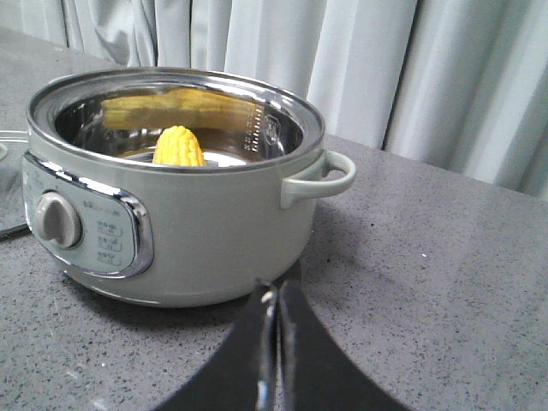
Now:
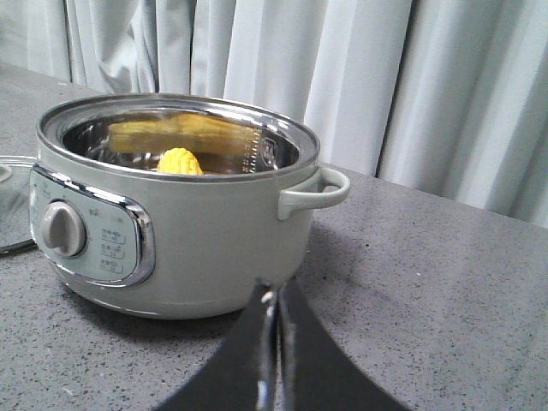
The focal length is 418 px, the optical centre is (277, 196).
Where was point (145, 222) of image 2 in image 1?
[142, 213]
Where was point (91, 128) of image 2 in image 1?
[83, 105]
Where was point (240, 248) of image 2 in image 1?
[241, 238]
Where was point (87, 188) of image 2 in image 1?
[80, 179]
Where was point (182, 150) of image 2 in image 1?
[181, 128]
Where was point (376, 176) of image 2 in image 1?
[383, 149]
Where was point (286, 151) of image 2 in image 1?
[290, 130]
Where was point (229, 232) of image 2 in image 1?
[230, 223]
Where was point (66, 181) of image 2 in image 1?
[58, 171]
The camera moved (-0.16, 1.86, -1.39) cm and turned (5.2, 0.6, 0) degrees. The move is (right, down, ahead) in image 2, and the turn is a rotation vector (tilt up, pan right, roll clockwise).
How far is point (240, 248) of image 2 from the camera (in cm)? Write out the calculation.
Match in image 1: (241, 238)
Lens distortion: small
Corrected for the turn = (241, 238) rotated by (-5.2, -0.6, 0) degrees = (236, 277)
Disparity in y = 277 - 248 = 29 px
Pixels from centre = 277 - 196 = 81 px
Depth = (focal length * move down - pixels from centre * move ahead) / disparity = (418 * 1.86 - 81 * (-1.39)) / 29 = (777.48 - (-112.59)) / 29 = 890.07 / 29 = 30.7 cm
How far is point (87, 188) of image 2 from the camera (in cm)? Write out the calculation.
Match in image 1: (80, 179)
Lens distortion: small
Corrected for the turn = (80, 179) rotated by (-5.2, -0.6, 0) degrees = (75, 217)
Disparity in y = 217 - 188 = 29 px
Pixels from centre = 217 - 196 = 21 px
Depth = (focal length * move down - pixels from centre * move ahead) / disparity = (418 * 1.86 - 21 * (-1.39)) / 29 = (777.48 - (-29.19)) / 29 = 806.67 / 29 = 27.8 cm
